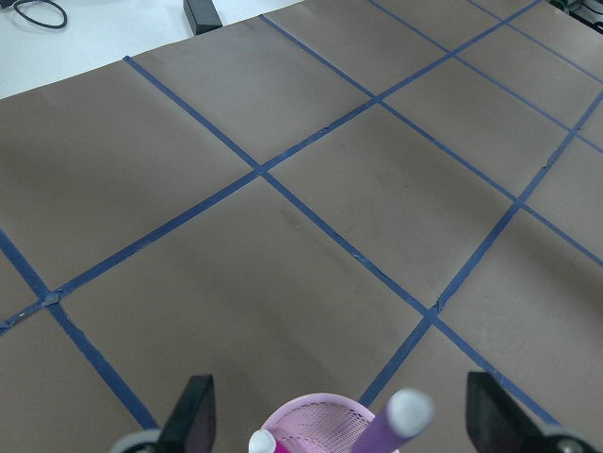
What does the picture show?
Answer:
A gripper's dark fingers are at the bottom edge, with a pink container and purple and pink pen-like objects between them, above a brownish surface marked with a grid of blue lines.
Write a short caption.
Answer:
A gripper over a blue-lined surface with a pink container and pen-like objects.
How distant is the cup located at 305,425 from the purple pen located at 396,425, in metres?
Answer:
It's about 0.102 meters.
quick q: the purple pen located at 396,425 under 0.12 meters from the cam? Answer yes or no.
Answer:
No
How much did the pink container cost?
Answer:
Can't tell from the photo.
How much distance separates the camera from the cup located at 305,425, in metres?
Answer:
The depth is 0.273 meters.
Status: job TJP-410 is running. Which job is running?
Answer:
The job running is TJP-410.
